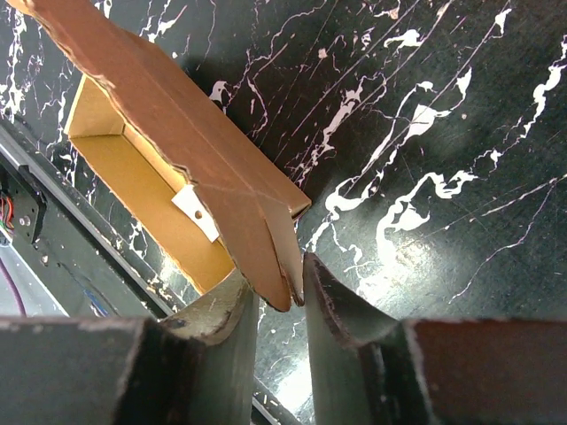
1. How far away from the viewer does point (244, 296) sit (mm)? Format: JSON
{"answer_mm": 98}
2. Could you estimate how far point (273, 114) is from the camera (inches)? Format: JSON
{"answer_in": 10.1}
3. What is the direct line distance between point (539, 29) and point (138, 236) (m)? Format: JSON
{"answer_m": 0.355}
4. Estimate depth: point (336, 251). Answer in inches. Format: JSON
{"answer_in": 9.9}
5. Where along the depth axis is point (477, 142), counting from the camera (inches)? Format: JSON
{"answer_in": 7.8}
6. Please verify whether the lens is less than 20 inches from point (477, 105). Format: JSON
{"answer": true}
